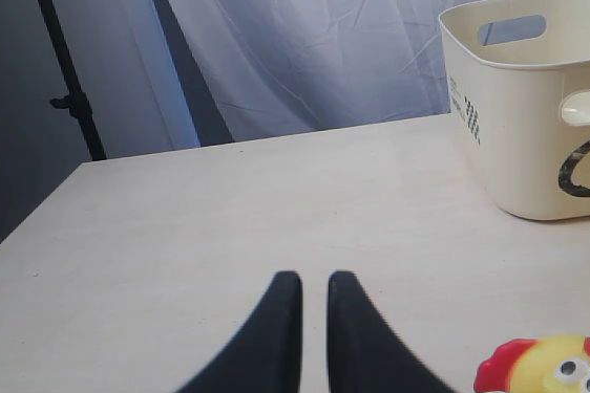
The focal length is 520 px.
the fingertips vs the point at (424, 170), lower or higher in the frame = lower
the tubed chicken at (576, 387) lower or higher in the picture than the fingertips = lower
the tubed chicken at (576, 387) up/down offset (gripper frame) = down: 10.0 cm
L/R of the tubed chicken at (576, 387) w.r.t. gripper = right
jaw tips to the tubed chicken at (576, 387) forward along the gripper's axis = 8.2 cm
